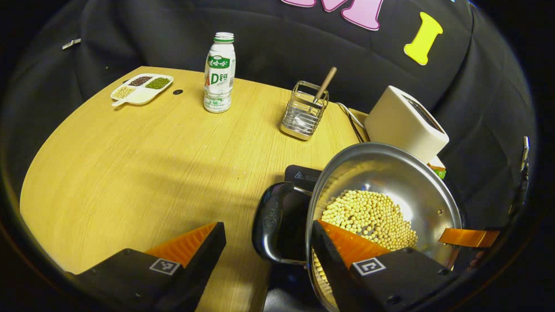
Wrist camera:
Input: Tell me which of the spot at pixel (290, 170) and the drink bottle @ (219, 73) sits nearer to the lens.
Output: spot at pixel (290, 170)
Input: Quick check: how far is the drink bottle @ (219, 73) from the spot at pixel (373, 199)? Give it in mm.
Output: 372
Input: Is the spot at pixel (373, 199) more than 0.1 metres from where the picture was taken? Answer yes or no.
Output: Yes.
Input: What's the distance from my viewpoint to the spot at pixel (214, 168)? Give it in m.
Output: 0.281
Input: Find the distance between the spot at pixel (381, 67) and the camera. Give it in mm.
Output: 513
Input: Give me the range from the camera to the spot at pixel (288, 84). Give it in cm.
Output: 58.2
